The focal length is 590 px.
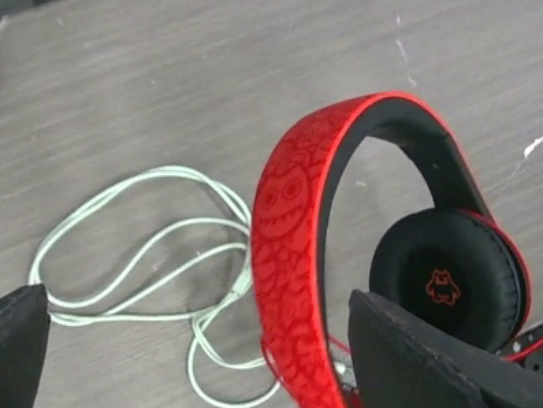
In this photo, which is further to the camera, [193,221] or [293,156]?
[193,221]

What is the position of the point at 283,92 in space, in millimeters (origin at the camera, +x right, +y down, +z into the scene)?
(8, -87, 470)

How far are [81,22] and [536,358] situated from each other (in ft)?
1.54

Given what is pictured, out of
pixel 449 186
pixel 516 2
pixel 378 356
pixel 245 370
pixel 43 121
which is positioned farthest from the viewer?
pixel 516 2

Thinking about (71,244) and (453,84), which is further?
(453,84)

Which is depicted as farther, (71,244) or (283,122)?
(283,122)

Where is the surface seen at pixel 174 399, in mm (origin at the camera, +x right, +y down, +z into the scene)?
(-75, 150, 443)

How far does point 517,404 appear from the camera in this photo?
3.25 inches

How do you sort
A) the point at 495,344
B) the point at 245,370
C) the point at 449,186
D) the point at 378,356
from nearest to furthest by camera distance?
the point at 378,356 → the point at 495,344 → the point at 449,186 → the point at 245,370

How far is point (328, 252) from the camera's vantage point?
484 millimetres

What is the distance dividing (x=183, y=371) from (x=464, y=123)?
0.31m

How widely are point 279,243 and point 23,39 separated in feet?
0.92

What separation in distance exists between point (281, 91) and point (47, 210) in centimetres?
20.0

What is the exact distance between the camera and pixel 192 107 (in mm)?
447

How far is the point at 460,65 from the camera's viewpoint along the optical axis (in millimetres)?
521

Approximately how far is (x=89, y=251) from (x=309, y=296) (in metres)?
0.25

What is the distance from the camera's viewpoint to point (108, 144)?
1.399 ft

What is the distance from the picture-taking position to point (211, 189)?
45.1 centimetres

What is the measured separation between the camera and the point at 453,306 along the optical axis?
0.34 m

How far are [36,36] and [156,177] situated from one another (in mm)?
132

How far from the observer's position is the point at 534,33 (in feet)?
1.79

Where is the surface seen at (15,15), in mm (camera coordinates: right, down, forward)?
(-181, -133, 405)

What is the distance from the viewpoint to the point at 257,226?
0.25 m
